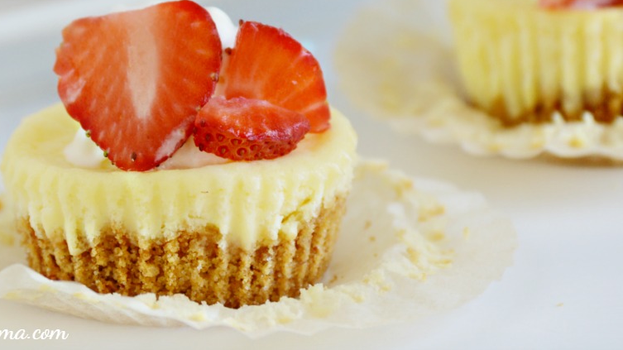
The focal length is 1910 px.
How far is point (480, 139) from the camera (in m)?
0.412
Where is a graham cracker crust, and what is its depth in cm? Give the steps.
Position in the image: (192, 263)
Opposite edges: (28, 263), (328, 261)
Span in pixels = sqrt((328 - 28)**2 + (263 - 261)**2) = 300 px
Real span ~ 5.4 cm
Depth = focal length * real span / span in pixels = 1910 * 5.4 / 300 = 34.4 cm
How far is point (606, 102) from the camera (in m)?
0.417
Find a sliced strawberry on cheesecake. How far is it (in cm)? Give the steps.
Position in the image: (139, 78)
Opposite edges: (89, 132), (203, 8)
Span in pixels = sqrt((203 - 89)**2 + (132 - 8)**2) = 168 px
Real span ~ 3.0 cm
Depth = focal length * real span / span in pixels = 1910 * 3.0 / 168 = 34.1 cm
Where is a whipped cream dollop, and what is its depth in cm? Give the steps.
Position in the image: (185, 153)
Opposite edges: (88, 168), (237, 34)
Span in pixels = sqrt((237 - 88)**2 + (168 - 34)**2) = 200 px
Real span ~ 3.6 cm
Depth = focal length * real span / span in pixels = 1910 * 3.6 / 200 = 34.4 cm
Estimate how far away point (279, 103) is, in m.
0.344
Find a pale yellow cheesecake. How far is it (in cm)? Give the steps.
Position in the image: (180, 216)
Opposite edges: (14, 208), (337, 223)
Span in pixels = sqrt((337 - 14)**2 + (223 - 208)**2) = 323 px
Real span ~ 5.8 cm
Depth = focal length * real span / span in pixels = 1910 * 5.8 / 323 = 34.3 cm
